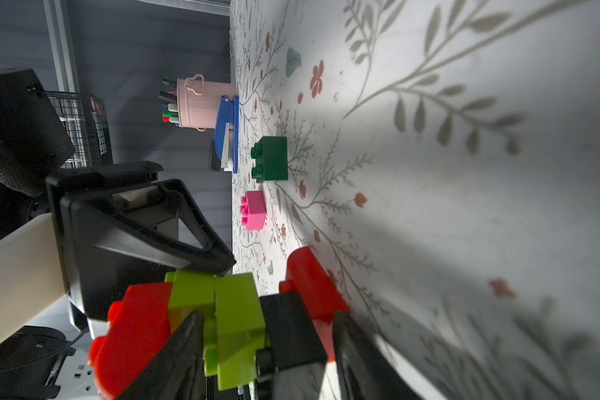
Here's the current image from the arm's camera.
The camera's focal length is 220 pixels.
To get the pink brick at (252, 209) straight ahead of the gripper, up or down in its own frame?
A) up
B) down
B
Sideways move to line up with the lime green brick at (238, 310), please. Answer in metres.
Left by 0.015 metres.
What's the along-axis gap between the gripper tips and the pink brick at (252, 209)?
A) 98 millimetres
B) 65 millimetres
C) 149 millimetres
C
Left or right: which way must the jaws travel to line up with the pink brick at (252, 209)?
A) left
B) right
A
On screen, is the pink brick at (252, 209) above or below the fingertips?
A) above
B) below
A
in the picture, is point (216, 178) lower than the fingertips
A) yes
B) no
B
